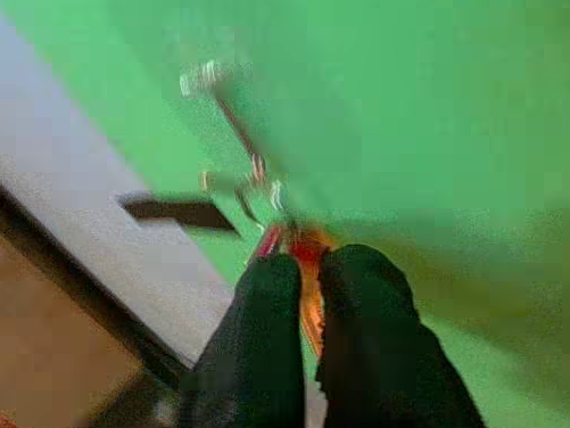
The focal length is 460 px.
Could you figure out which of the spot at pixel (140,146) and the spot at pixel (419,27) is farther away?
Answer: spot at pixel (140,146)
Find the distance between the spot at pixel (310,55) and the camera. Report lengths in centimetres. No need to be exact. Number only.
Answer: 8
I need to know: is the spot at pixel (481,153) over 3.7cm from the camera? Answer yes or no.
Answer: yes
